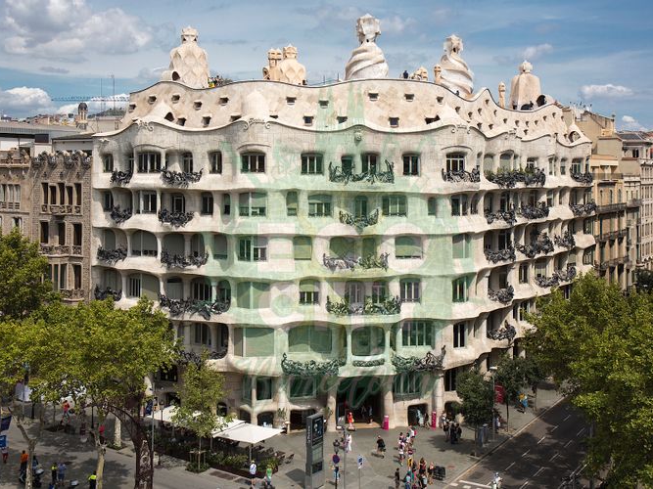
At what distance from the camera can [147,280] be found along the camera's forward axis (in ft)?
225

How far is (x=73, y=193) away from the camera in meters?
74.6

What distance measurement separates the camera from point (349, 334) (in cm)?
6263

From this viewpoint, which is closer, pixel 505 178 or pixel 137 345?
pixel 137 345

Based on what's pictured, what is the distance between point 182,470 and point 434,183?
31097 mm

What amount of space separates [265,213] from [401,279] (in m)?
13.0

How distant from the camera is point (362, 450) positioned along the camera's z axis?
199 ft

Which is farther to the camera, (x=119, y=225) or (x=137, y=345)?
(x=119, y=225)

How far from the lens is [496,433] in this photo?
6434 cm

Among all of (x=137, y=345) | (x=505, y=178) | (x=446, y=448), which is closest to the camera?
(x=137, y=345)

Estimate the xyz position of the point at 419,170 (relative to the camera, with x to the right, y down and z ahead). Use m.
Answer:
(8.06, -6.41, 65.29)

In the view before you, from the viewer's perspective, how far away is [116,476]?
5538 cm

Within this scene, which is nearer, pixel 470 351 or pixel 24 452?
pixel 24 452

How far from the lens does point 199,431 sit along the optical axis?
55.0 metres

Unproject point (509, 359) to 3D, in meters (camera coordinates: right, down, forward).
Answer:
(15.89, 9.98, 65.26)

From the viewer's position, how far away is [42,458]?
58956 mm

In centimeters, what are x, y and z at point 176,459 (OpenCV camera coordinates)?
(-1175, 1687, 5956)

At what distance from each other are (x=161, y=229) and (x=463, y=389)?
29193 millimetres

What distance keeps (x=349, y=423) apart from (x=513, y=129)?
109 feet

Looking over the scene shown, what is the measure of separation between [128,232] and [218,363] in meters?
15.1

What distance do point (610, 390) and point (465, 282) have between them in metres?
26.7

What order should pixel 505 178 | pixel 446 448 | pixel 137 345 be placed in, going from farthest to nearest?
pixel 505 178 > pixel 446 448 > pixel 137 345

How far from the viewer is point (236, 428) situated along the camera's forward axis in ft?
190
